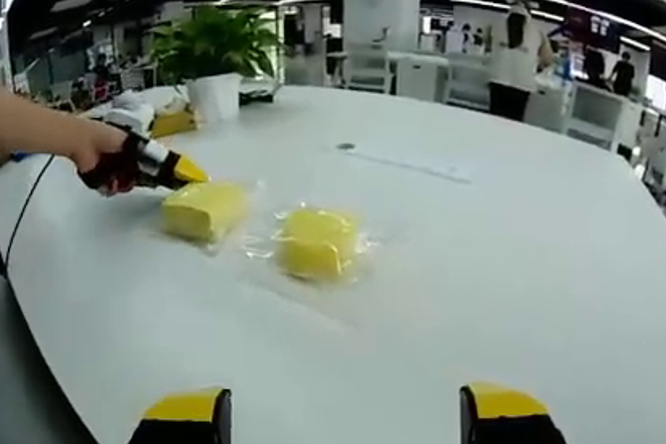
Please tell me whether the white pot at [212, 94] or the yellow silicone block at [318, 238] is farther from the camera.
The white pot
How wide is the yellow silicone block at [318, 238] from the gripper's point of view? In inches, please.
About 2.8in
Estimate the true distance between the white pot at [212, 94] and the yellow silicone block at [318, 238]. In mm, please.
About 677mm
